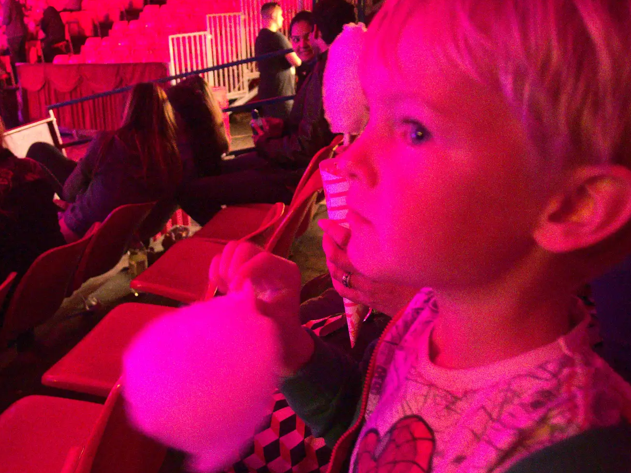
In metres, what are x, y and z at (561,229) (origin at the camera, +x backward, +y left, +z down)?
(-0.39, -0.19, -0.01)

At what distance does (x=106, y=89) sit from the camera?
7.13m

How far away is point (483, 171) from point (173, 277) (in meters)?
1.91

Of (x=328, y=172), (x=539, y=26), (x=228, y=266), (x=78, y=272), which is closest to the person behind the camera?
(x=539, y=26)

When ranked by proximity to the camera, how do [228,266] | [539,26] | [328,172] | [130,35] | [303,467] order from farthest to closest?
[130,35] → [303,467] → [328,172] → [228,266] → [539,26]

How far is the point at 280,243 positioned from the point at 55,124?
2.59 meters

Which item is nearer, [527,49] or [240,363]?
[527,49]

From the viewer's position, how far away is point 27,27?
9539 mm

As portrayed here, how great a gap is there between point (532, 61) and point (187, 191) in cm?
321

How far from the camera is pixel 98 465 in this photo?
95 cm

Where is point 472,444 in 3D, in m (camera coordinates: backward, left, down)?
(-0.44, -0.14, 0.18)

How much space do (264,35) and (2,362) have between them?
3771mm

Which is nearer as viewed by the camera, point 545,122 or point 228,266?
point 545,122

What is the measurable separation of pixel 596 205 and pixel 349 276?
17.6 inches

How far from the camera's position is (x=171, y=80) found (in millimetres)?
5996

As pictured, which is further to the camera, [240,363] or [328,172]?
[328,172]

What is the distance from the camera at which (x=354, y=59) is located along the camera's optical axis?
2.86 ft

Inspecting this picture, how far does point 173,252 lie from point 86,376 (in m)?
0.82

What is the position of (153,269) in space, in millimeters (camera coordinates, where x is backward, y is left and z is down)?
(-2173, 706, 145)

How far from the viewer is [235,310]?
538 millimetres

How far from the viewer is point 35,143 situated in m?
3.39

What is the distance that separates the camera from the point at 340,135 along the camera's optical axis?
2.62 m

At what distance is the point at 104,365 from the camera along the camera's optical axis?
5.31ft
